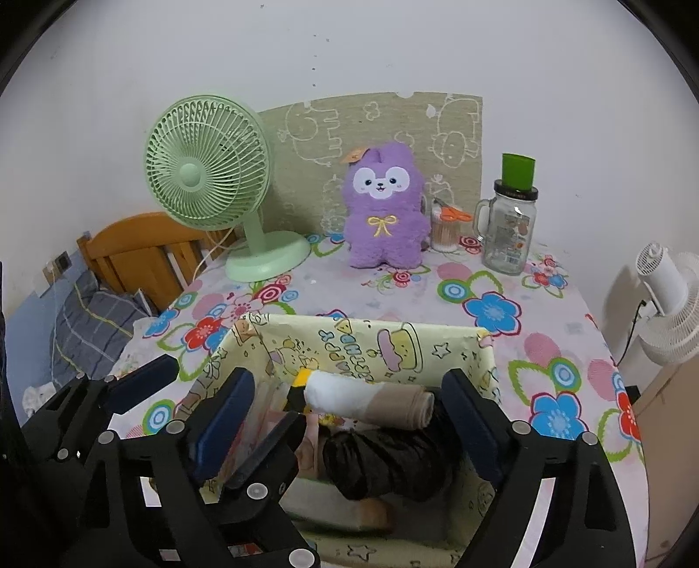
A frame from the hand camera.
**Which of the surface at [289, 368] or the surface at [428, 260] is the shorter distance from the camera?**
surface at [289, 368]

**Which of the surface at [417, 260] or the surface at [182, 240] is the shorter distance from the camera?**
surface at [417, 260]

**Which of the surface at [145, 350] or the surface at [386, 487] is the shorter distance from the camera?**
surface at [386, 487]

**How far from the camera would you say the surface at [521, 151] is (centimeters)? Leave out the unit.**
36.8

